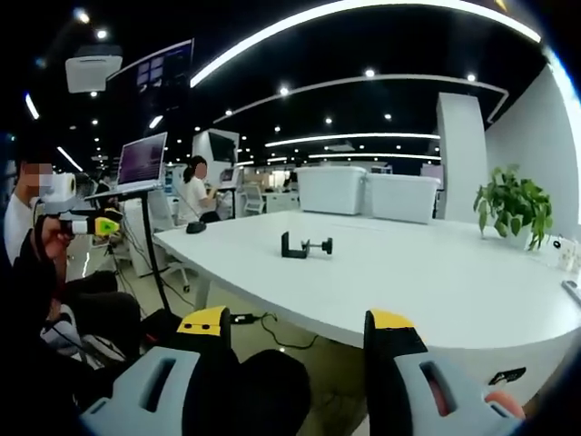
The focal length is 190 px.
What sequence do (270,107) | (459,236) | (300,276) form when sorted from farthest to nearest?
(270,107) → (459,236) → (300,276)

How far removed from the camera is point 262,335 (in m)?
1.05

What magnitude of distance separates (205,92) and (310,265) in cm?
420.4

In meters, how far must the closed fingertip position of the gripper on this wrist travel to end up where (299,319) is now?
0.12

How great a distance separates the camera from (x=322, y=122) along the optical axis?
4.69m

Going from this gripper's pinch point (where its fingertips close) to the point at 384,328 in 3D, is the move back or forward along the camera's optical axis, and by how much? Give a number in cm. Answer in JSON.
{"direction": "back", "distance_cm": 4.9}

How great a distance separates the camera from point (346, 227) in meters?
0.75

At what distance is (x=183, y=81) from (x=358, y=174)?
100.6 centimetres

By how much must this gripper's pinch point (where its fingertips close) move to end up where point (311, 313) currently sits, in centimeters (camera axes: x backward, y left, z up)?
(-9.2, -0.5, -6.4)

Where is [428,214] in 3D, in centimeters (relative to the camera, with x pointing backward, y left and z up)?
(-82.6, -66.6, 1.9)

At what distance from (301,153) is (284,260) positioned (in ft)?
17.34

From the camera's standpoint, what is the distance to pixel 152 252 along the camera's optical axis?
79.4 centimetres

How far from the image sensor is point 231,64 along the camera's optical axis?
7.396 ft

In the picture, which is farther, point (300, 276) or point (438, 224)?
point (438, 224)

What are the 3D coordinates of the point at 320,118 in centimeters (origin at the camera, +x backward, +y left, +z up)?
(-451.0, -55.5, 262.0)

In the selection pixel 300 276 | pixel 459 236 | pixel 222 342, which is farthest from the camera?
pixel 459 236

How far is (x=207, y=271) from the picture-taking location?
33.2 cm

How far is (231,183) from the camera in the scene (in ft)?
7.08

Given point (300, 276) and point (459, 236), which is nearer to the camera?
point (300, 276)

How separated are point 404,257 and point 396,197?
1.944ft

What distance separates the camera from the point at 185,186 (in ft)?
5.40

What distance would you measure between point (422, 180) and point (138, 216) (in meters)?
2.45

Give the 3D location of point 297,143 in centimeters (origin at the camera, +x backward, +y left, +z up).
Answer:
(-527.0, 4.4, 216.8)

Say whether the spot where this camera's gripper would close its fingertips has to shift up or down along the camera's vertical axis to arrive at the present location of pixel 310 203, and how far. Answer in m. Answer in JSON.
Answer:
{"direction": "up", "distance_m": 0.147}

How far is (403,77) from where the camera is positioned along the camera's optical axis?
2010 millimetres

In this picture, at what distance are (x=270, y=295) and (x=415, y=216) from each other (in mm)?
899

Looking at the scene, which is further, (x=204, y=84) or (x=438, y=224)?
(x=204, y=84)
